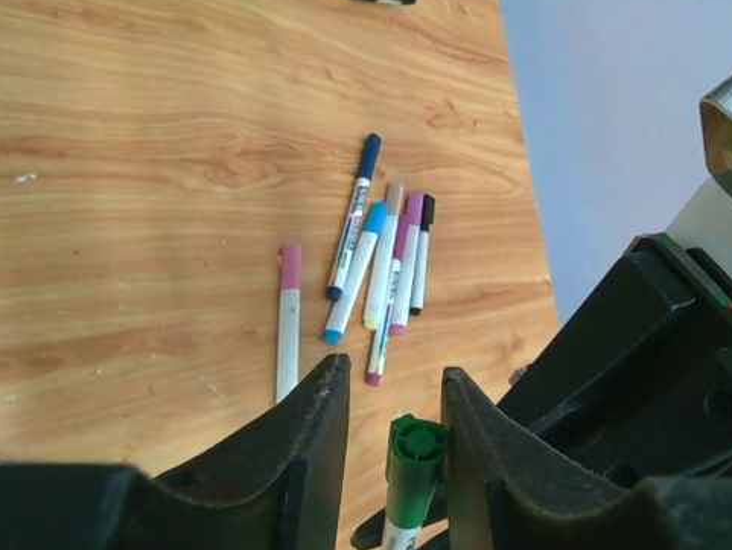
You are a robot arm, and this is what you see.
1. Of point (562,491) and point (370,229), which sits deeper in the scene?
Point (370,229).
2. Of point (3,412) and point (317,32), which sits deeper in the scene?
Point (317,32).
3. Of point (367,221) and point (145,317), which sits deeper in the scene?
Point (367,221).
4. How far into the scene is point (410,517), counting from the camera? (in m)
0.141 m.
